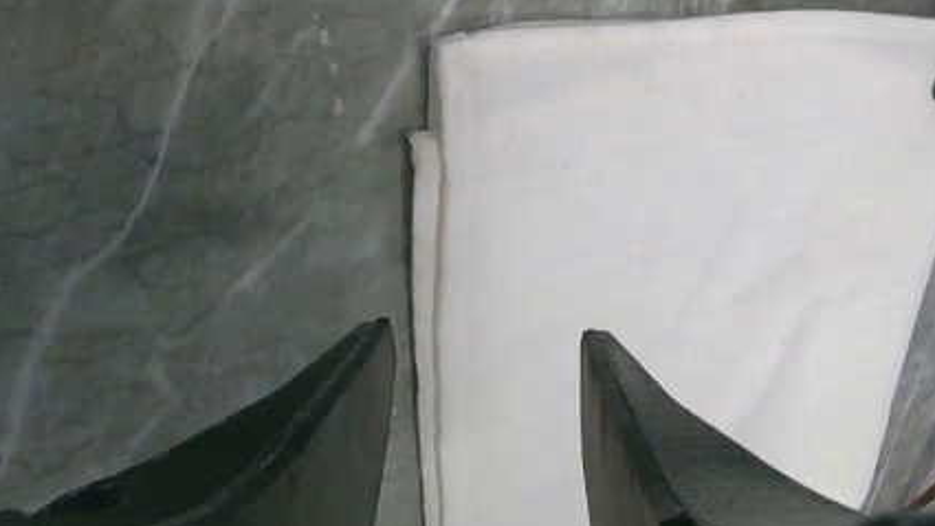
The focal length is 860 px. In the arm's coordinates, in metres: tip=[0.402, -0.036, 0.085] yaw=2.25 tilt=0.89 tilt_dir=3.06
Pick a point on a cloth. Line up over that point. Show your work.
Cloth: at (720, 190)
Going straight down, the gripper lands at: (296, 252)
Gap right in the picture ≈ 0.158 m
Gap up in the picture ≈ -0.007 m (as if seen from straight overhead; perspective puts the point's pixel above the landing spot)
Picture right, in the arm's axes = (cos(yaw), sin(yaw)) = (cos(2.25), sin(2.25)) = (-0.628, 0.778)
Picture up, in the arm's axes = (-sin(yaw), cos(yaw)) = (-0.778, -0.628)
Move = gap right × picture right + gap up × picture up = 0.158 × (-0.628, 0.778) + (-0.007) × (-0.778, -0.628) = (-0.094, 0.127) m
Target = tip + move = (0.402, -0.036) + (-0.094, 0.127) = (0.308, 0.091) m
Length of the move = √((-0.094)² + 0.127²) = 0.158 m
Lined up already (within 0.02 m)? 0.158 ≥ 0.02, so no
